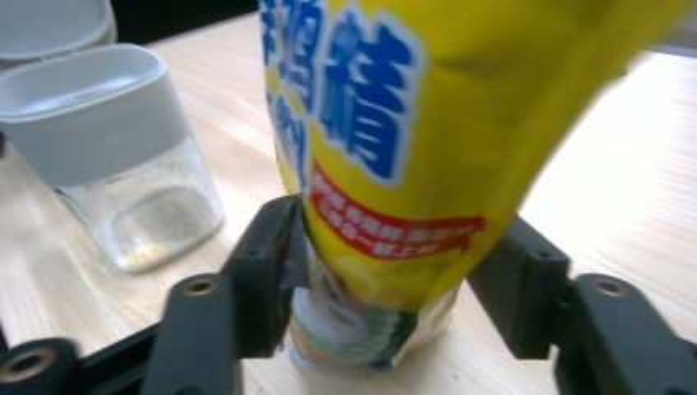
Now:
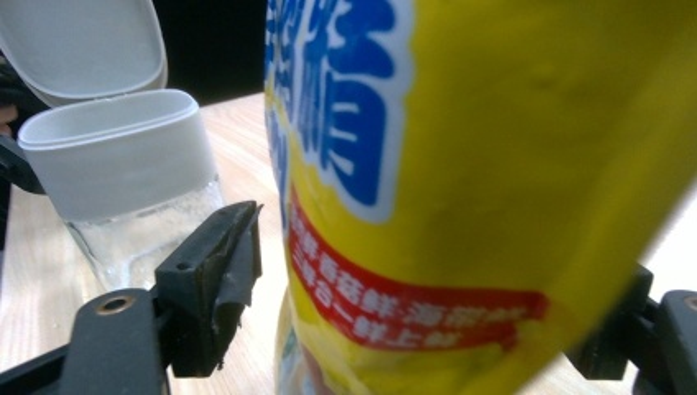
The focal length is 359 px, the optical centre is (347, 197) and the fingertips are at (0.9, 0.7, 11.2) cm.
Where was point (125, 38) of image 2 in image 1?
out of view
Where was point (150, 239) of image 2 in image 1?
[127, 196]
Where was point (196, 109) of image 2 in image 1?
[164, 68]
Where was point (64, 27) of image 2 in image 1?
out of view
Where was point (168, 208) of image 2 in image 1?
[152, 166]
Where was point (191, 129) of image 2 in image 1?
[163, 90]
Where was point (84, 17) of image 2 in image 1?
out of view
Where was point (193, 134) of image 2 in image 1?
[165, 95]
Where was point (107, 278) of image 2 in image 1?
[99, 239]
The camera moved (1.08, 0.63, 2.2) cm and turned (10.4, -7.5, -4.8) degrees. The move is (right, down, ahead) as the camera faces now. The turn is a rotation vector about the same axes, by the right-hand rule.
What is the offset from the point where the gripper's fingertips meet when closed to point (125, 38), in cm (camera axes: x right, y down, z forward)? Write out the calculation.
Same point in image 1: out of view, so can't triangulate
Depth by eye ≈ 21.1 cm
Right of the camera ≈ -13.2 cm
Down from the camera ≈ -9.4 cm
From the fingertips = (right, down, depth) - fingertips = (-13.2, -9.4, 21.1) - (0.9, 0.7, 11.2) = (-14.1, -10.1, 9.9) cm
Would the fingertips close on that exact spot? no
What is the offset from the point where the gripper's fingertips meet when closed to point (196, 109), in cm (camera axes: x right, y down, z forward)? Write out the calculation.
Same point in image 1: (164, 68)
Lens distortion: small
With the camera's turn undone = (164, 68) rotated by (-10.4, 7.5, 4.8) degrees = (234, 131)
Disparity in x = 234 - 196 = 38 px
Pixels from centre = 234 - 347 = -113 px
Depth = (focal length · move right - pixels from centre · move ahead) / disparity = (359 · 1.08 - (-113) · 2.2) / 38 = (387.72 - (-248.6)) / 38 = 636.32 / 38 = 16.7 cm
Right of the camera = (x - centre x) · depth / focal length = (196 - 347) · 16.7 / 359 = -7.0 cm
Down from the camera = (y - centre y) · depth / focal length = (109 - 197) · 16.7 / 359 = -4.1 cm
From the fingertips = (right, down, depth) - fingertips = (-7.0, -4.1, 16.7) - (0.9, 0.7, 11.2) = (-7.9, -4.8, 5.5) cm
Would the fingertips close on that exact spot? no
